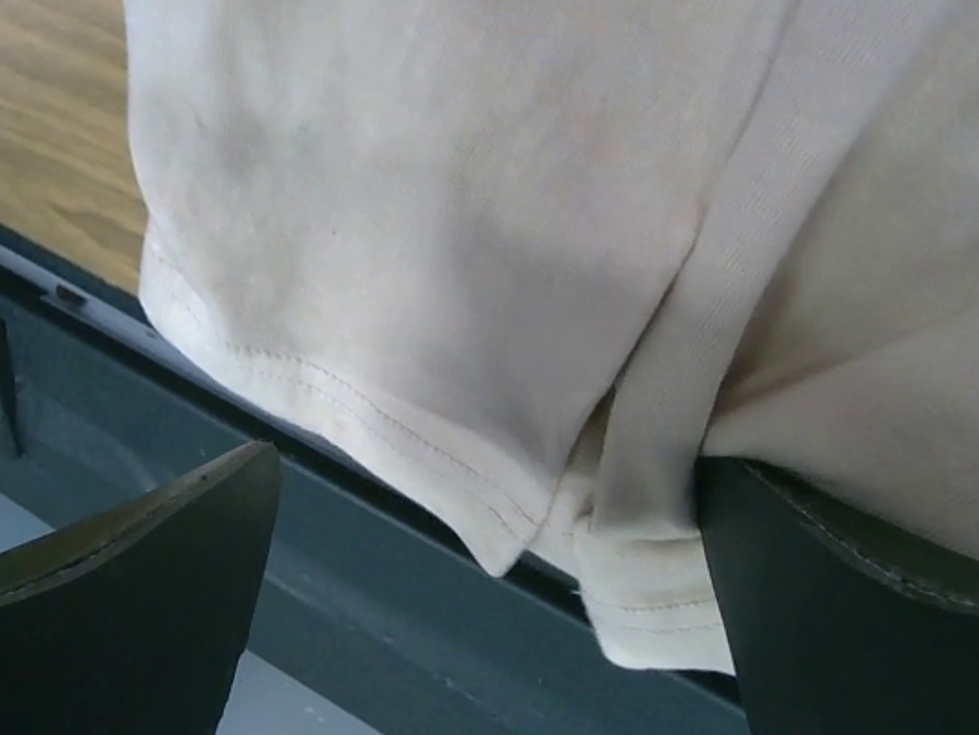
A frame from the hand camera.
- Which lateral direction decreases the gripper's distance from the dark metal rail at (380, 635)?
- left
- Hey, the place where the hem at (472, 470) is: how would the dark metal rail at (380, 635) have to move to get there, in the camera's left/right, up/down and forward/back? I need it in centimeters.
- right 3.6 cm, up 6.9 cm and back 8.3 cm
